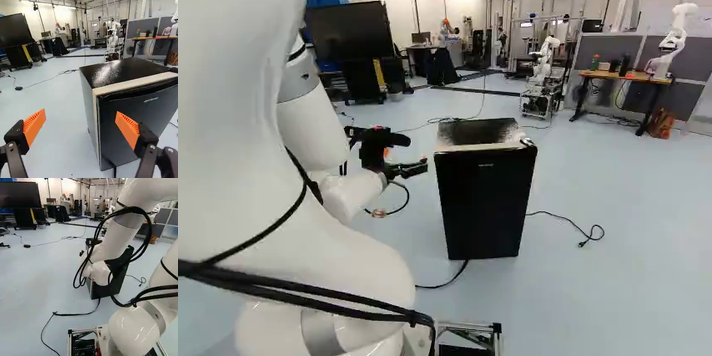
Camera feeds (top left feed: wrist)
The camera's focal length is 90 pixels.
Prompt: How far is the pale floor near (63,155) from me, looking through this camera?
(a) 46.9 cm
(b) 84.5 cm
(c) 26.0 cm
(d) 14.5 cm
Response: (b)

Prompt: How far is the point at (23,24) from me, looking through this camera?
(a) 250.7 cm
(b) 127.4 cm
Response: (a)

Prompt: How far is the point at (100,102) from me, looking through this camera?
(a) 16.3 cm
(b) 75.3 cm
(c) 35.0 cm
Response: (c)

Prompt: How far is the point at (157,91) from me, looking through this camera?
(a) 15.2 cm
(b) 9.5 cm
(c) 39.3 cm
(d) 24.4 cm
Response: (c)

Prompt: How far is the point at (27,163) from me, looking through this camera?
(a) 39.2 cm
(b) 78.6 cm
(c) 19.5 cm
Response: (b)

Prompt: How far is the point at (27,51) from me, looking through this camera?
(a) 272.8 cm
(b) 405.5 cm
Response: (b)

